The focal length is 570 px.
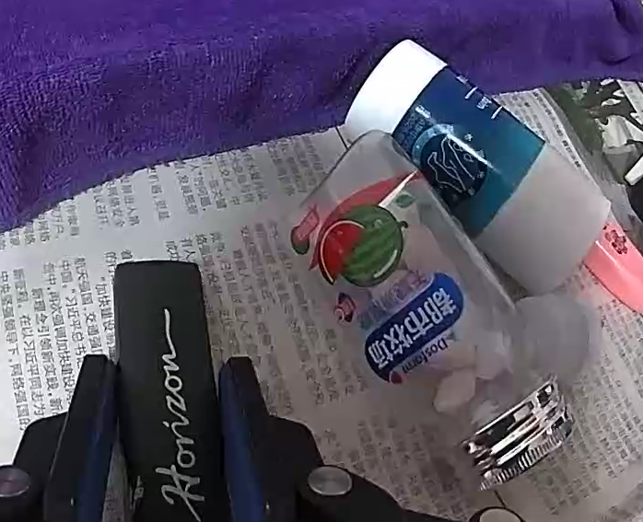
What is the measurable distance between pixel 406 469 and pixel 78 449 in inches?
3.06

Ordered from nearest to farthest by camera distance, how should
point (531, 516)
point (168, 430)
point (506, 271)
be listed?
point (168, 430), point (531, 516), point (506, 271)

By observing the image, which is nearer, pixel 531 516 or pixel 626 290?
pixel 531 516

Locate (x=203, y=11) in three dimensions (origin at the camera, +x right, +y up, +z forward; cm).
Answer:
(-3.8, 8.7, 18.1)

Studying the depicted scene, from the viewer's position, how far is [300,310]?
142 millimetres

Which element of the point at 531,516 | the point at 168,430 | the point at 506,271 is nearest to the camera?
the point at 168,430

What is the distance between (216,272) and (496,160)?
0.255 feet

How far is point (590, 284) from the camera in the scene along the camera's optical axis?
172 millimetres

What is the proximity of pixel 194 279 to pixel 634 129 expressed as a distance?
20.7cm

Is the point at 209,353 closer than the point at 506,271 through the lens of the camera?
Yes

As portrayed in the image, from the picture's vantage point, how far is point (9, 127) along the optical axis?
11.1 centimetres

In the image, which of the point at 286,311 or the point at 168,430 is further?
the point at 286,311

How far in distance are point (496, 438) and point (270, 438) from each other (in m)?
0.05

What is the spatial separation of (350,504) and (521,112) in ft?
0.56

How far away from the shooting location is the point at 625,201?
0.20 m

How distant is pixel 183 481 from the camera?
0.10 meters

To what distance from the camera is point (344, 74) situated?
0.15 m

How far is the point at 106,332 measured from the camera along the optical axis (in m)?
0.13

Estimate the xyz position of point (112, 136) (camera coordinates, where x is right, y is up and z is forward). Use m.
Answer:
(-0.051, 0.031, 0.132)

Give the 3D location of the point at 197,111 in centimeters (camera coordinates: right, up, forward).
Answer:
(-3.1, 3.9, 14.0)

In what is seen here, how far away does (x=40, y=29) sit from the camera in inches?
6.32

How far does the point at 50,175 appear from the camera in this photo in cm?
12.9
